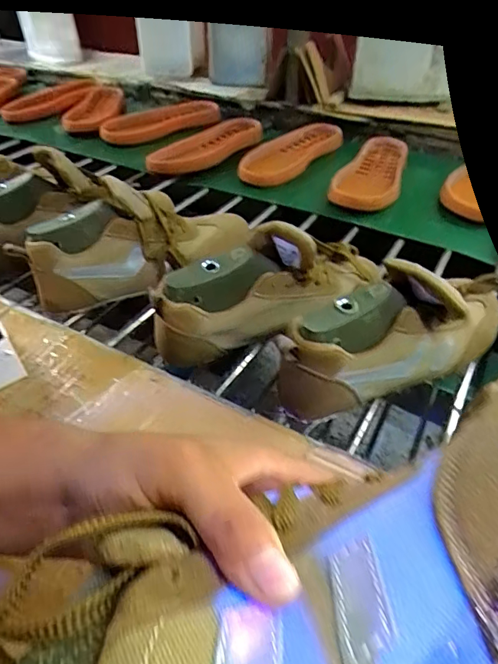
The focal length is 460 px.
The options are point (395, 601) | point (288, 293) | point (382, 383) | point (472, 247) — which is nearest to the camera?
point (395, 601)

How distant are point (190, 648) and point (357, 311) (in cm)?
30.6

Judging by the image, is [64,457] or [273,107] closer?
[64,457]

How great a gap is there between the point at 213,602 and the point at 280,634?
0.94 inches

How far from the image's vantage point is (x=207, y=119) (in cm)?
107.1

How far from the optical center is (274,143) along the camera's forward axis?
944 mm

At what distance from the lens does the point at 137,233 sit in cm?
55.0

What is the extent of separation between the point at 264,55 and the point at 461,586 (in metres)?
1.411

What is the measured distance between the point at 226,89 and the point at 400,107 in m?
0.405

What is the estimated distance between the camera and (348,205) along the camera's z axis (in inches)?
29.82

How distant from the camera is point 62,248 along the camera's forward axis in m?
0.535

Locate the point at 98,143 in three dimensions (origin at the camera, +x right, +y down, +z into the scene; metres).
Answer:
(-0.335, -0.418, 1.014)

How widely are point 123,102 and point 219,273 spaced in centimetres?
103.9

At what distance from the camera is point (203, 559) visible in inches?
6.11

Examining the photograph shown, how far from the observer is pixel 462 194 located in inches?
30.48

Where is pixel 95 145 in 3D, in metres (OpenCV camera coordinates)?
(-0.344, -0.418, 1.023)

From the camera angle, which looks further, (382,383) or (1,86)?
(1,86)

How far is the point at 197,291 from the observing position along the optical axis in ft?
1.455

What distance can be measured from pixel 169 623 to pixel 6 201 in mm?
588

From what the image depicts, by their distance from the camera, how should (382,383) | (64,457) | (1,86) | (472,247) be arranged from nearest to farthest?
(64,457)
(382,383)
(472,247)
(1,86)

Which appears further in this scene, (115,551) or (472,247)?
(472,247)

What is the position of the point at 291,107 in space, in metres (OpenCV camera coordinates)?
(0.100, -0.532, 1.082)

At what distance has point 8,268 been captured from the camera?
0.620 meters
